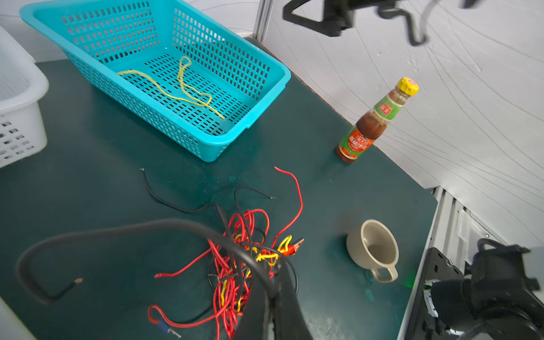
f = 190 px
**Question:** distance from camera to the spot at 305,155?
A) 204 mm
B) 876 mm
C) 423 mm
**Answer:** C

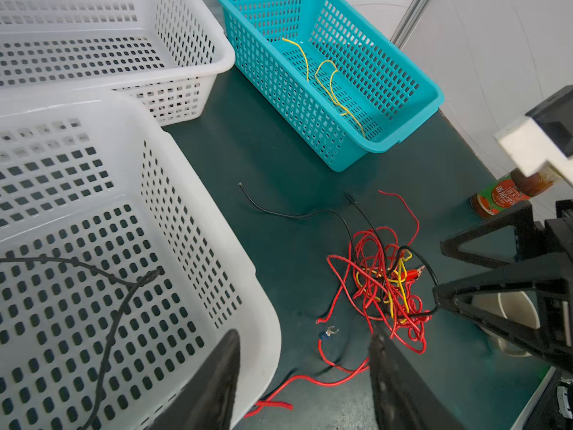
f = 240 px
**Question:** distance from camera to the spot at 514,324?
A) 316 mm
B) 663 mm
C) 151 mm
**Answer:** C

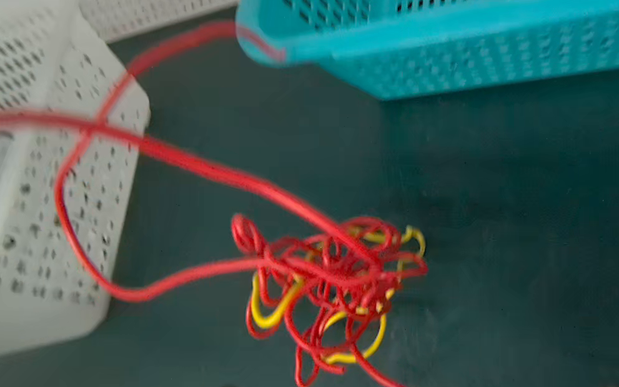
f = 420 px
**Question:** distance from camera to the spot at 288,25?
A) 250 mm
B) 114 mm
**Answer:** A

